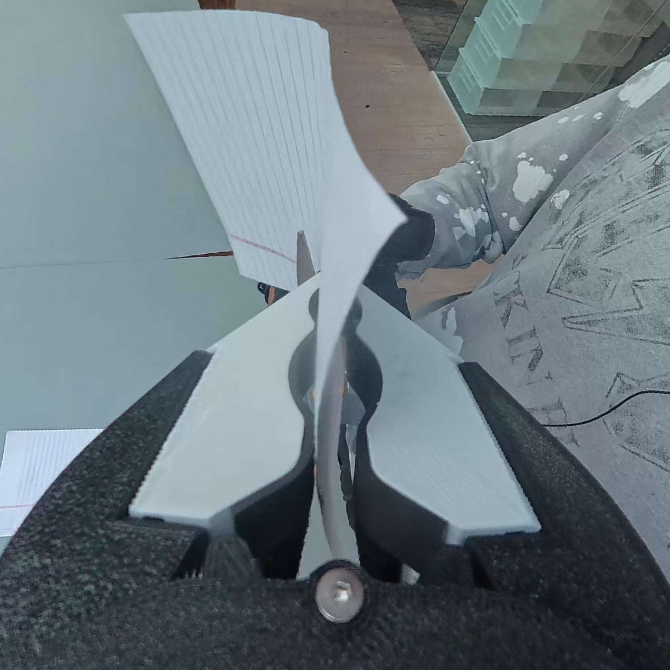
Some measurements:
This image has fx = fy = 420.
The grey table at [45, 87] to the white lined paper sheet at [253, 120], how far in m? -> ~1.100 m.
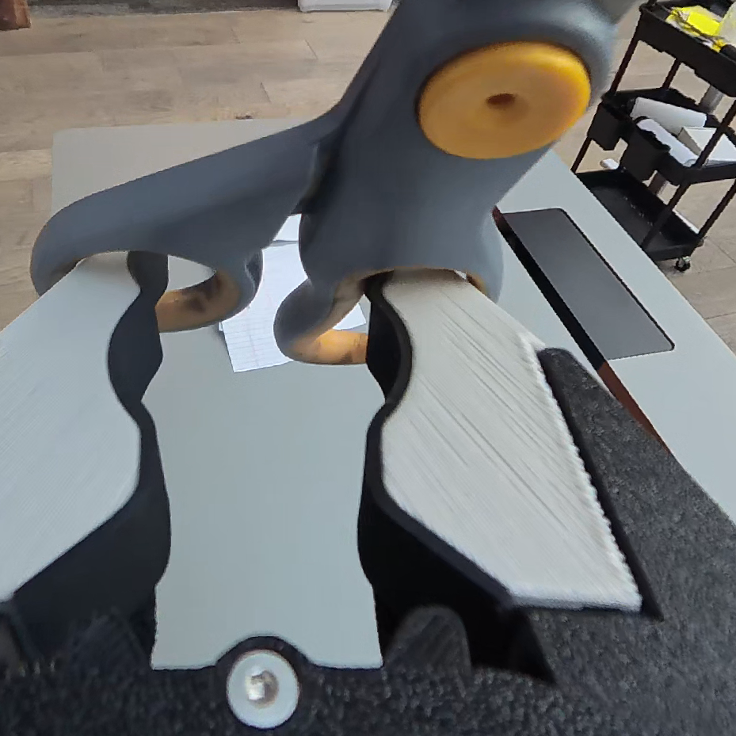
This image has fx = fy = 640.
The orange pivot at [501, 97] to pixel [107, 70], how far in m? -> ~2.706 m.
